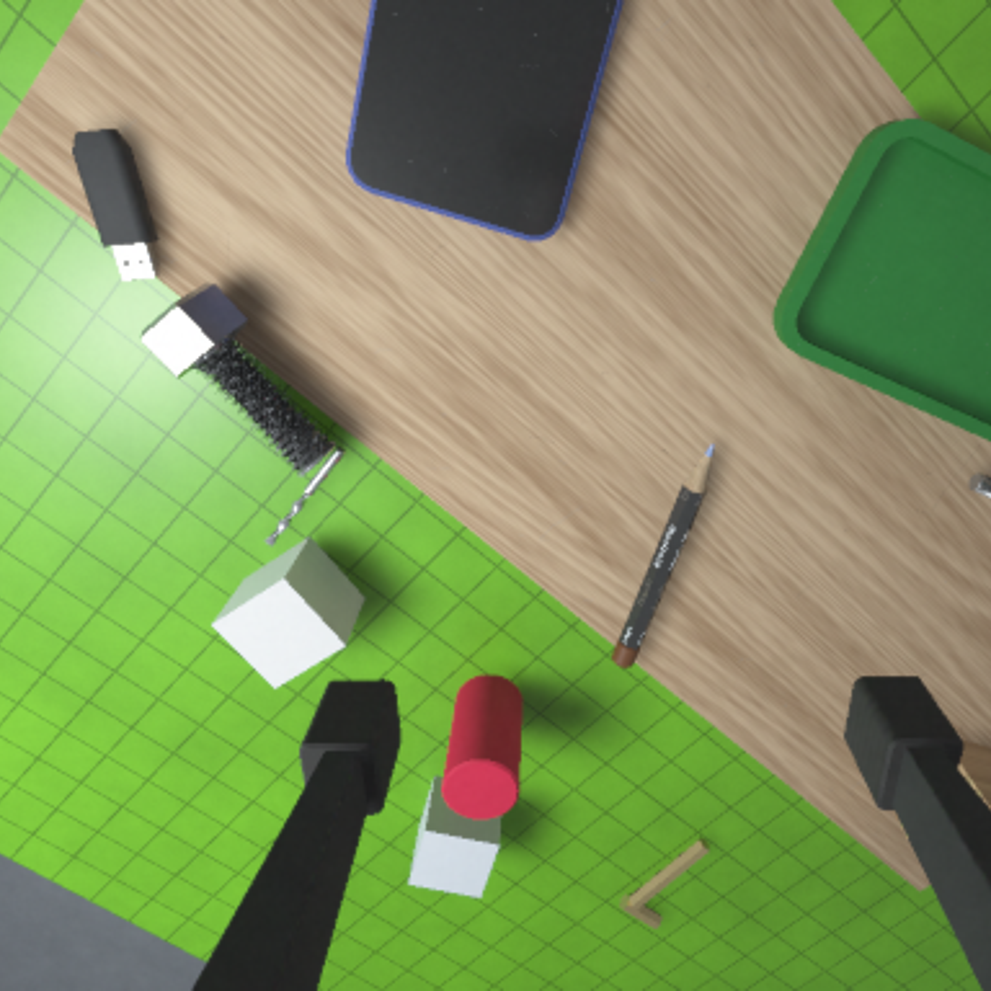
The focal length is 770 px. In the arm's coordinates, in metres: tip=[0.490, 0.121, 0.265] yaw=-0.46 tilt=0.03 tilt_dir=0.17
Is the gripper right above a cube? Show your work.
Cube: at (290, 612)
Going straight down, the gripper lands at: (575, 387)
Gap right in the image: about -0.113 m
Gap up in the image: about -0.079 m
Image right, in the arm's axes = (cos(yaw), sin(yaw)) = (cos(-0.46), sin(-0.46)) = (0.896, -0.444)
Image up, in the arm's axes = (-sin(yaw), cos(yaw)) = (0.444, 0.896)
Move = gap right * image right + gap up * image up = -0.113 * (0.896, -0.444) + (-0.079) * (0.444, 0.896) = (-0.136, -0.021) m
Goal = tip + move = (0.490, 0.121) + (-0.136, -0.021) = (0.354, 0.100) m
Length of the move = sqrt((-0.136)^2 + (-0.021)^2) = 0.138 m
Lined up (within 0.02 m)? 0.138 >= 0.02, so no
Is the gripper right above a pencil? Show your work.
Pencil: at (661, 563)
Going straight down, the gripper lands at: (575, 387)
Gap right in the image: about 0.037 m
Gap up in the image: about -0.074 m
Image right, in the arm's axes = (cos(yaw), sin(yaw)) = (cos(-0.46), sin(-0.46)) = (0.896, -0.444)
Image up, in the arm's axes = (-sin(yaw), cos(yaw)) = (0.444, 0.896)
Move = gap right * image right + gap up * image up = 0.037 * (0.896, -0.444) + (-0.074) * (0.444, 0.896) = (0.000, -0.083) m
Goal = tip + move = (0.490, 0.121) + (0.000, -0.083) = (0.490, 0.038) m
Length of the move = sqrt(0.000^2 + (-0.083)^2) = 0.083 m
Lined up (within 0.02 m)? 0.083 >= 0.02, so no
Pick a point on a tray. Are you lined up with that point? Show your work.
Tray: at (956, 282)
Going straight down, the gripper lands at: (575, 387)
Gap right in the image: about 0.144 m
Gap up in the image: about 0.040 m
Image right, in the arm's axes = (cos(yaw), sin(yaw)) = (cos(-0.46), sin(-0.46)) = (0.896, -0.444)
Image up, in the arm's axes = (-sin(yaw), cos(yaw)) = (0.444, 0.896)
Move = gap right * image right + gap up * image up = 0.144 * (0.896, -0.444) + 0.040 * (0.444, 0.896) = (0.147, -0.028) m
Goal = tip + move = (0.490, 0.121) + (0.147, -0.028) = (0.637, 0.093) m
Length of the move = sqrt(0.147^2 + (-0.028)^2) = 0.150 m
Lined up (within 0.02 m)? 0.150 >= 0.02, so no
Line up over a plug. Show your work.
Plug: at (117, 200)
Going straight down, the gripper lands at: (575, 387)
Gap right in the image: about -0.158 m
Gap up in the image: about 0.070 m
Image right, in the arm's axes = (cos(yaw), sin(yaw)) = (cos(-0.46), sin(-0.46)) = (0.896, -0.444)
Image up, in the arm's axes = (-sin(yaw), cos(yaw)) = (0.444, 0.896)
Move = gap right * image right + gap up * image up = -0.158 * (0.896, -0.444) + 0.070 * (0.444, 0.896) = (-0.110, 0.133) m
Goal = tip + move = (0.490, 0.121) + (-0.110, 0.133) = (0.380, 0.254) m
Length of the move = sqrt((-0.110)^2 + 0.133^2) = 0.173 m
Lined up before the move (within 0.02 m)? 0.173 >= 0.02, so no
